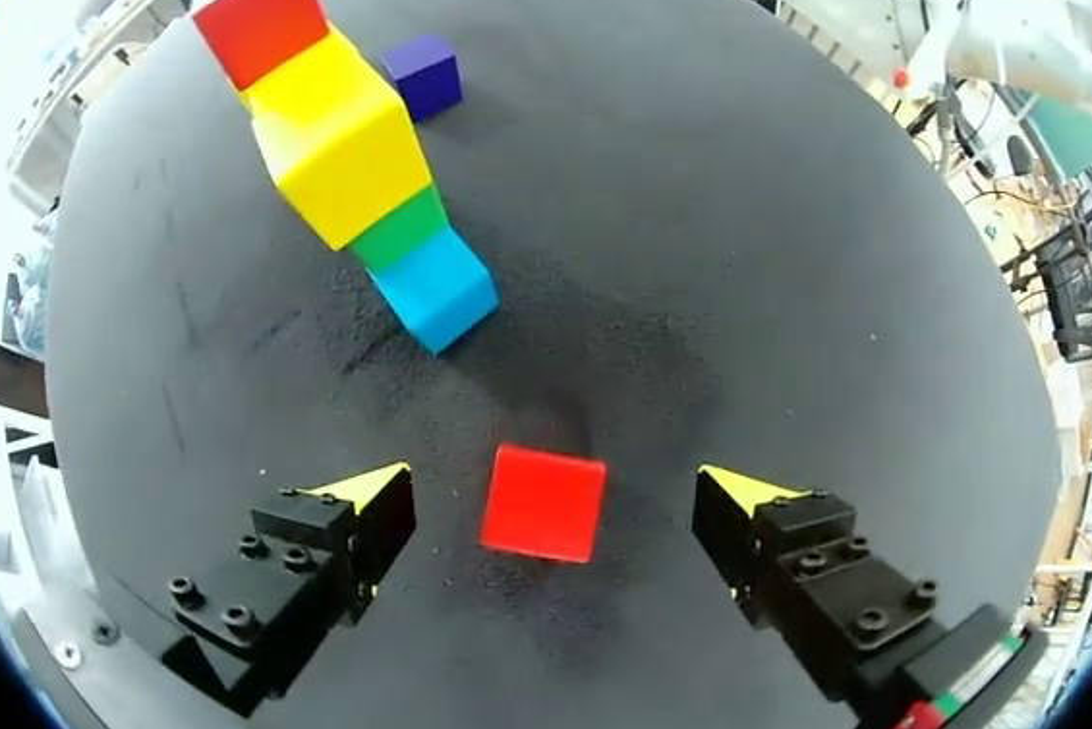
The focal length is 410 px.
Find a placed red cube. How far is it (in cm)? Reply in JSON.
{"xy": [273, 33], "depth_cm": 6.5}
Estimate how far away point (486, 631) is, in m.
0.114
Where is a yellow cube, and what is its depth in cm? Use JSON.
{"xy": [333, 128], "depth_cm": 6.7}
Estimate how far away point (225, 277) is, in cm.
15.2
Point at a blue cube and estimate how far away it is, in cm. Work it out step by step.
Location: (441, 289)
Endpoints: (398, 318), (475, 260)
Span in the image = sqrt((475 - 398)**2 + (318 - 260)**2) = 96 px
Real span ~ 3.0 cm
Distance = focal length * real span / span in the image = 410 * 3.0 / 96 = 12.8 cm
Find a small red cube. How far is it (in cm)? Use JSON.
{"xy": [544, 505], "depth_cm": 10.3}
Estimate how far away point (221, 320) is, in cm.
14.6
